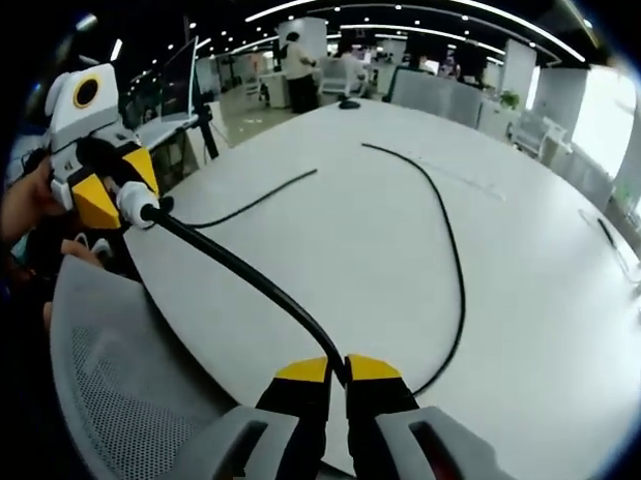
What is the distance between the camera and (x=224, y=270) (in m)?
0.29

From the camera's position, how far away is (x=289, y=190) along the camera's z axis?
1.354ft

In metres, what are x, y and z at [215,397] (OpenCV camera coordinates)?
(-0.125, 0.180, 0.184)

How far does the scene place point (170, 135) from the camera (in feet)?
1.35

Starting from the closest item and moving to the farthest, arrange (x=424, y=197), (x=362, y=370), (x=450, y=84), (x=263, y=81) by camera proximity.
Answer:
1. (x=362, y=370)
2. (x=424, y=197)
3. (x=450, y=84)
4. (x=263, y=81)

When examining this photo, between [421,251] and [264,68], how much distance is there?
575.6cm

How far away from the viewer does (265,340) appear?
0.734ft

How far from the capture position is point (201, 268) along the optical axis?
300 mm

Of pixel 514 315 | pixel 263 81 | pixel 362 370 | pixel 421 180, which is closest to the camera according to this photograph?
pixel 362 370

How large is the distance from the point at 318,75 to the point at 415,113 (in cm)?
269.7

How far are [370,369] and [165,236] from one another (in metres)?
0.44

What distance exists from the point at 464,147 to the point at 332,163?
1.585ft

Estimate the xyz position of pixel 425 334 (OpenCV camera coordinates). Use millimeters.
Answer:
(119, 108, 214)

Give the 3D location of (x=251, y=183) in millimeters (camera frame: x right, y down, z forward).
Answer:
(-149, -122, 445)

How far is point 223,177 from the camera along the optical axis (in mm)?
479

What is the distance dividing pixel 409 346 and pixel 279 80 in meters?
4.26

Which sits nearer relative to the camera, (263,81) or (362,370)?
(362,370)

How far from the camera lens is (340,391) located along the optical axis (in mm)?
182

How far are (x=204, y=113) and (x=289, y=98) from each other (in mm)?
3444

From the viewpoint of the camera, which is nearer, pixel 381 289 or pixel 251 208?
pixel 381 289

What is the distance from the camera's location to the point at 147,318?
0.24 metres

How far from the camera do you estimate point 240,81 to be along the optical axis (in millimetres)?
4107

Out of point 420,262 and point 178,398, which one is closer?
point 178,398
